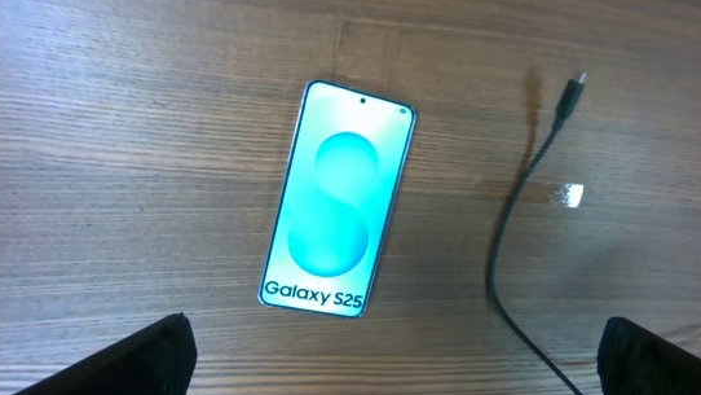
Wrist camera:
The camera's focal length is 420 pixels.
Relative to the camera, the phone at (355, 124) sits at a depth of 259 millimetres.
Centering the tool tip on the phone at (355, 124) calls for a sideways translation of 29 millimetres left.
